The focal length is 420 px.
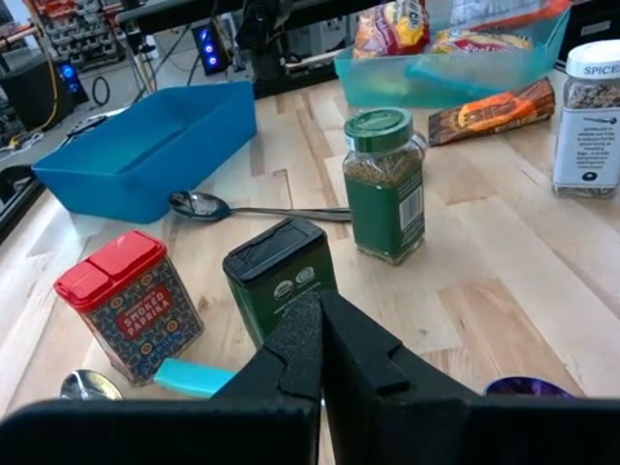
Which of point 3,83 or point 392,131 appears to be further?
point 3,83

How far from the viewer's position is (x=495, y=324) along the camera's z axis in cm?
26.7

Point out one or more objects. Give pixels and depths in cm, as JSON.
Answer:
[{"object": "dark green tin", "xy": [280, 279], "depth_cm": 23.0}, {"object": "red tin", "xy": [129, 304], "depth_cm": 24.9}]

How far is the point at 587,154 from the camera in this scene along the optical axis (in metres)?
0.33

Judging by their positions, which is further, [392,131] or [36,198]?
[36,198]

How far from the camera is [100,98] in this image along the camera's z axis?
139.59 inches

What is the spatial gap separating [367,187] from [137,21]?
3.463ft

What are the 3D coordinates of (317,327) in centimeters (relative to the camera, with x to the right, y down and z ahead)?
(0.1, 1.9, 8.2)

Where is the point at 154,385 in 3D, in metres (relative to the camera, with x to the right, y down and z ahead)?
(-0.105, 0.103, 0.272)

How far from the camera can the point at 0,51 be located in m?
3.08

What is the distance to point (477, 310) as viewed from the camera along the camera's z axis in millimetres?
278

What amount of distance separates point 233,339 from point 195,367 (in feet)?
0.12

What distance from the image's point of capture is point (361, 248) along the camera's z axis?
0.34 metres

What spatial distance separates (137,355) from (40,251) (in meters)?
0.27

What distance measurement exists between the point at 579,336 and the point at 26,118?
3.88 metres

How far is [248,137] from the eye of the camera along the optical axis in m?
0.57

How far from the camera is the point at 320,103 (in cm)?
62.8

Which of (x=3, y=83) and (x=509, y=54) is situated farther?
(x=3, y=83)
